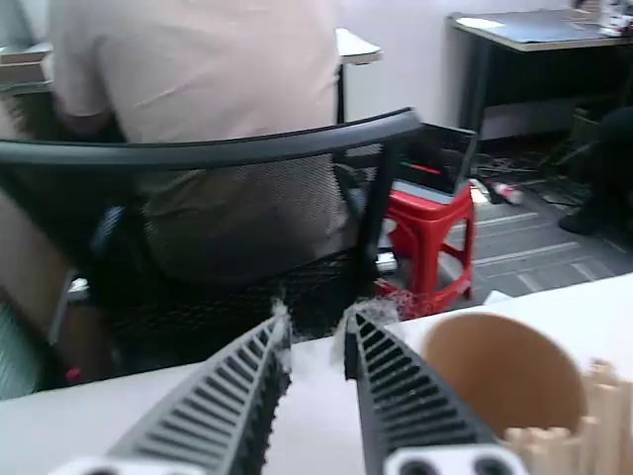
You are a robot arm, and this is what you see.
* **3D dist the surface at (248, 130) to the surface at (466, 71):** 69.7 inches
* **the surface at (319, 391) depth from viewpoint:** 15.2 inches
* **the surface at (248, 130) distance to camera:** 21.2 inches
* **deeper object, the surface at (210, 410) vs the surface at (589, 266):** the surface at (589, 266)
